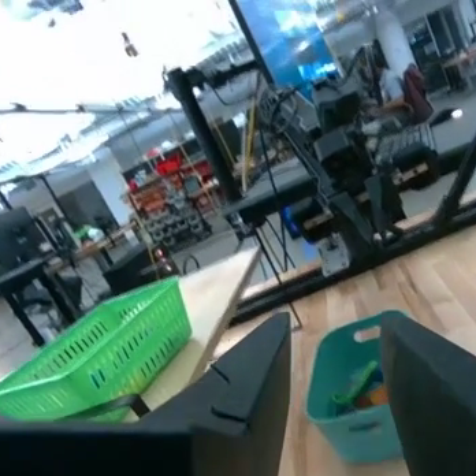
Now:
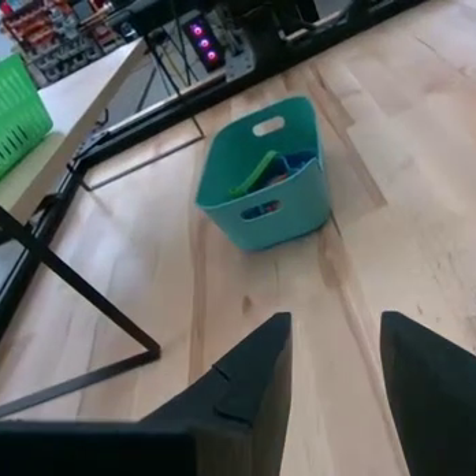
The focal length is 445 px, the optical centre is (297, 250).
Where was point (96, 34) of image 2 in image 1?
[199, 204]
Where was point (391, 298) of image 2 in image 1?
out of view
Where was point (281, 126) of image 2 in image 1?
[379, 334]
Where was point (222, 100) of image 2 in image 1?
[317, 290]
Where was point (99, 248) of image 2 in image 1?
hidden
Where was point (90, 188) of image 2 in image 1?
hidden
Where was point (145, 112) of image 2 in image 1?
[247, 295]
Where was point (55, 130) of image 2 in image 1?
[193, 337]
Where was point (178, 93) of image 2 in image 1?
[278, 280]
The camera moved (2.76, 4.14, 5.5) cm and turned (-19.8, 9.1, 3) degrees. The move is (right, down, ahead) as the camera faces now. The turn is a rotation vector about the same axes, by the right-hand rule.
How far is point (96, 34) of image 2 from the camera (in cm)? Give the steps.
Same point in image 1: (199, 204)
Lens distortion: small
With the camera's turn undone = (199, 204) rotated by (19.8, -9.1, -3) degrees = (99, 37)
Disparity in x = 99 − 96 = 3 px, too small to triangulate
Estimated depth ≈ 484.9 cm
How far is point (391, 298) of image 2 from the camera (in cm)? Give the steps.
Same point in image 1: out of view, so can't triangulate
Estimated depth ≈ 27.9 cm
